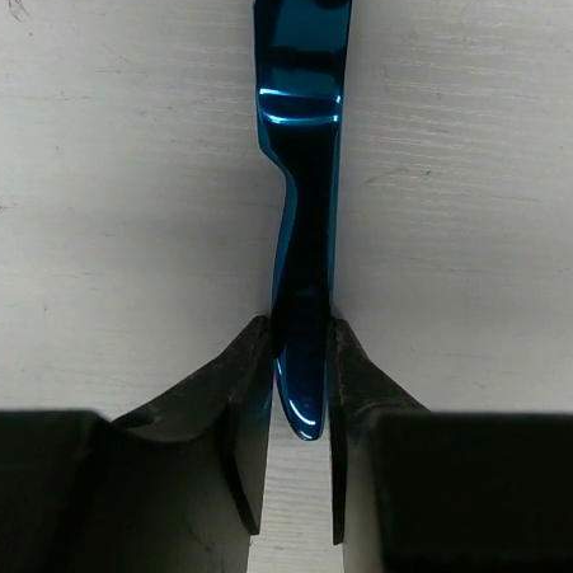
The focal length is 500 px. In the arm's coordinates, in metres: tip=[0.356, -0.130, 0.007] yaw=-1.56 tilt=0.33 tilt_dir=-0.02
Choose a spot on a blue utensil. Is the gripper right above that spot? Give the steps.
Blue utensil: at (301, 13)
Spot straight below the gripper: (301, 329)
Offset right in the image ≈ 0.002 m
Offset up in the image ≈ 0.085 m
Image right, in the arm's axes = (cos(yaw), sin(yaw)) = (cos(-1.56), sin(-1.56)) = (0.011, -1.000)
Image up, in the arm's axes = (-sin(yaw), cos(yaw)) = (1.000, 0.011)
Move = offset right · image right + offset up · image up = 0.002 · (0.011, -1.000) + 0.085 · (1.000, 0.011) = (0.085, -0.001) m
Goal = tip + move = (0.356, -0.130) + (0.085, -0.001) = (0.441, -0.131) m
Length of the move = √(0.085² + (-0.001)²) = 0.085 m
Lined up (within 0.02 m)? 0.085 ≥ 0.02, so no
